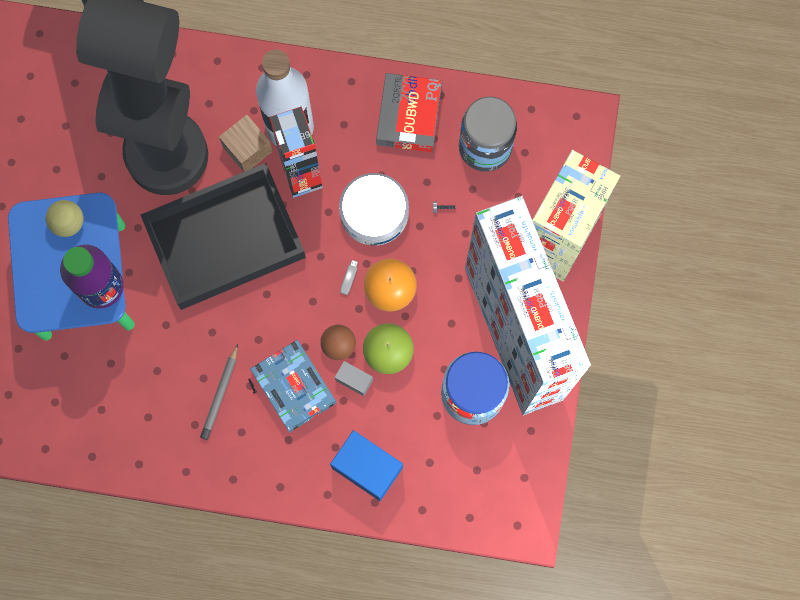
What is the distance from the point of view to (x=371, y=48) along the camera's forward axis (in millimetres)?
2841

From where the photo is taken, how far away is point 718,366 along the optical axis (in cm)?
272.5

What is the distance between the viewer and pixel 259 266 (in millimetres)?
1859

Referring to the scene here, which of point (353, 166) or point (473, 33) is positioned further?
point (473, 33)

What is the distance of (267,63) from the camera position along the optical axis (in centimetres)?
170.4

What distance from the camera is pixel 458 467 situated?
184.7 centimetres

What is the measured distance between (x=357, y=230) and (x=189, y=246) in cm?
21.0

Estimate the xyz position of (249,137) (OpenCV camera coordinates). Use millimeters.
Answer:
(-184, -198, 1882)

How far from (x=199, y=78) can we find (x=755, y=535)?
1321mm

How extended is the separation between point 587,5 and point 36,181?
51.12 inches

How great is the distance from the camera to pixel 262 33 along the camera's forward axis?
2847mm

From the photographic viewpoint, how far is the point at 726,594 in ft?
8.682

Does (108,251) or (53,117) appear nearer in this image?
(108,251)

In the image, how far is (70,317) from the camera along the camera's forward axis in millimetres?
1779

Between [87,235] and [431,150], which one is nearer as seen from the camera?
[87,235]

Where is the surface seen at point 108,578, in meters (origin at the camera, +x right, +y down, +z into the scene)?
(-0.501, 0.479, 2.650)

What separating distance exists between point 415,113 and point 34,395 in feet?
1.895

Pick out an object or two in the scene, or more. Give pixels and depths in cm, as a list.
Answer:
- ball (64,218): 175.9 cm
